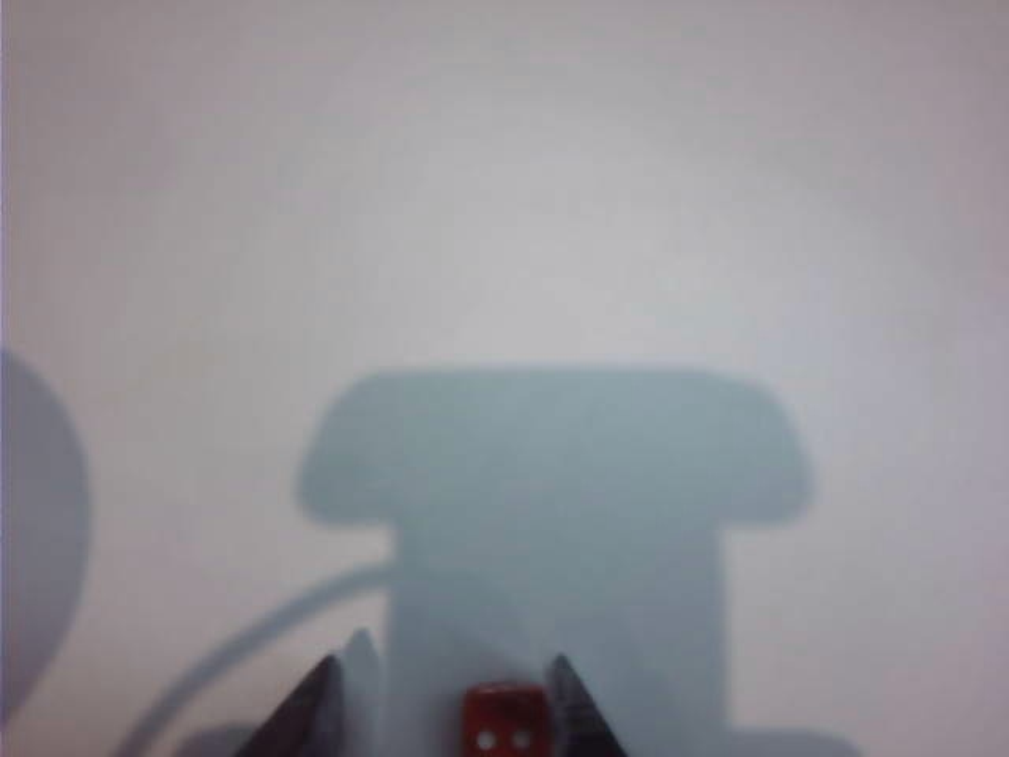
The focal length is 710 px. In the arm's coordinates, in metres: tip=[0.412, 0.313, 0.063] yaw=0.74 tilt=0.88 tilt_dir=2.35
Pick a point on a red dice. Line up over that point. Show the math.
Red dice: at (505, 718)
Spot straight below the gripper: (464, 650)
Offset right in the picture ≈ 0.007 m
Offset up in the picture ≈ -0.008 m
Picture right, in the arm's axes = (cos(yaw), sin(yaw)) = (cos(0.74), sin(0.74)) = (0.738, 0.674)
Picture up, in the arm's axes = (-sin(yaw), cos(yaw)) = (-0.674, 0.738)
Move = offset right × picture right + offset up × picture up = 0.007 × (0.738, 0.674) + (-0.008) × (-0.674, 0.738) = (0.011, -0.001) m
New position = tip + move = (0.412, 0.313) + (0.011, -0.001) = (0.423, 0.312) m
Length of the move = √(0.011² + (-0.001)²) = 0.011 m
Lined up to begin with (within 0.02 m)? 0.011 < 0.02, so yes
